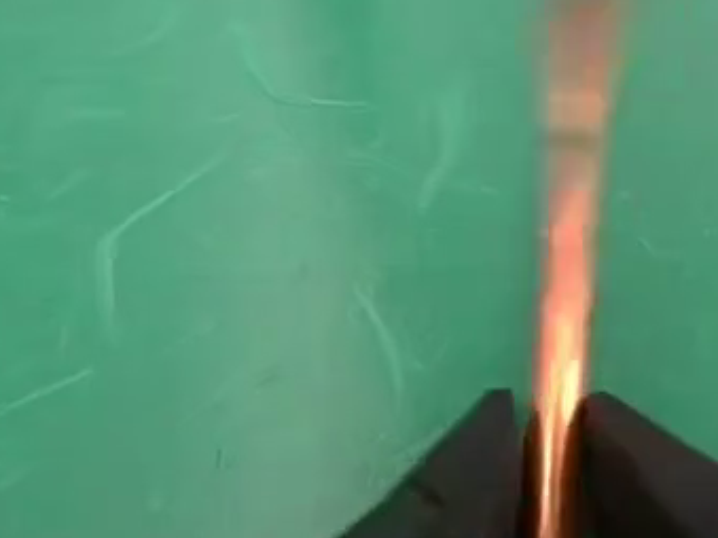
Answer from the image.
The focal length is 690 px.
1. Estimate how far from the lens the spot at <704, 261> is. Report lengths in inches. Use a full sentence.
The spot at <704, 261> sits 3.1 inches from the camera.
2. Distance of the spot at <200, 68> from the lens? Report lengths in inches. Use a full sentence.
Seen from the camera, the spot at <200, 68> lies at a depth of 4.3 inches.
3. From the camera's point of view, is the spot at <428, 62> more than 10 inches away? Answer yes or no.
No
4. how far between the spot at <113, 297> and the spot at <242, 77>
Report lengths in inches. Use a full sentence.
As the crow flies, the spot at <113, 297> to the spot at <242, 77> is 1.5 inches.
5. closer to camera: the spot at <403, 407> or the spot at <242, 77>? Use a full sentence.
Of the spot at <403, 407> and the spot at <242, 77>, the shallower in depth is the spot at <403, 407>.
6. Tell me how far it is between the spot at <322, 210> and the spot at <704, 261>. Report lengths in inches. Use a full sentence.
The spot at <704, 261> lies at a distance from the spot at <322, 210> of about 1.9 inches.
7. Find the depth of the spot at <322, 210>. Report lengths in inches. Use a full sentence.
The depth of the spot at <322, 210> is 3.6 inches.
